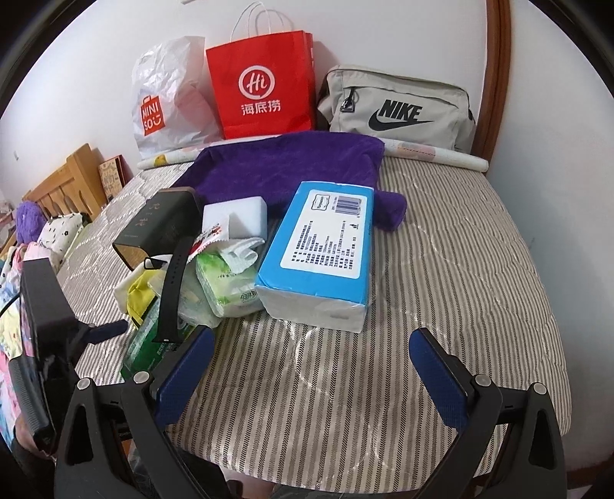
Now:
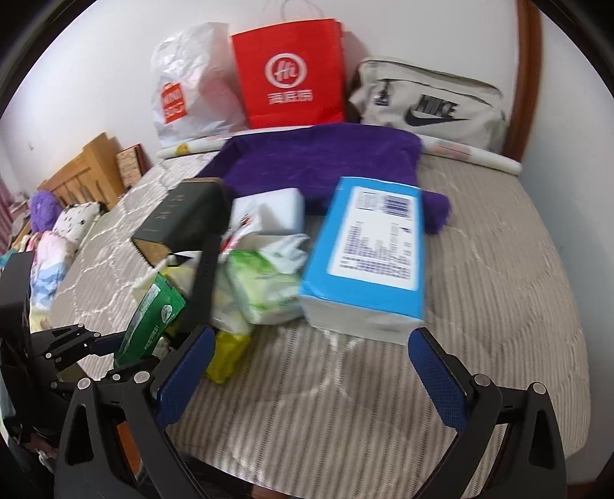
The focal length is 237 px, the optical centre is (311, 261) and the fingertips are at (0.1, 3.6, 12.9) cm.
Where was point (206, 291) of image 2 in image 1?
[176, 290]
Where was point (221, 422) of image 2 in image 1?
[193, 409]
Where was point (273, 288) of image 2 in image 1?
[235, 284]
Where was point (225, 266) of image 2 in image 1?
[194, 268]
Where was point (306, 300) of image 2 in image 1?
[261, 291]
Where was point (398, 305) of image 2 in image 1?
[342, 292]
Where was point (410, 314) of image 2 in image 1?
[354, 300]
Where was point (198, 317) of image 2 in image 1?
[169, 314]
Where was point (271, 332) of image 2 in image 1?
[236, 324]
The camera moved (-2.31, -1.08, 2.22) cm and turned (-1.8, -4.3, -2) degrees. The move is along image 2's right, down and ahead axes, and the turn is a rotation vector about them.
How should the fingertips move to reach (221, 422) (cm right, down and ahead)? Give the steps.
In image 1: (193, 409)
Lens distortion: too large to triangulate
Depth ≈ 15.5 cm
Right of the camera ≈ -7.6 cm
Down from the camera ≈ 13.6 cm
From the fingertips = (right, down, depth) - fingertips = (-7.6, 13.6, 15.5) - (0.1, 3.6, 12.9) = (-7.7, 10.0, 2.6) cm
Between the fingers? no
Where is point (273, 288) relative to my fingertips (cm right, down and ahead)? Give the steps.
In image 1: (235, 284)
Lens distortion: too large to triangulate
Depth ≈ 19.6 cm
Right of the camera = (x - centre x) · depth / focal length = (273 - 311) · 19.6 / 237 = -3.1 cm
Down from the camera = (y - centre y) · depth / focal length = (288 - 261) · 19.6 / 237 = 2.2 cm
From the fingertips = (right, down, depth) - fingertips = (-3.1, 2.2, 19.6) - (0.1, 3.6, 12.9) = (-3.2, -1.4, 6.7) cm
Between the fingers? no
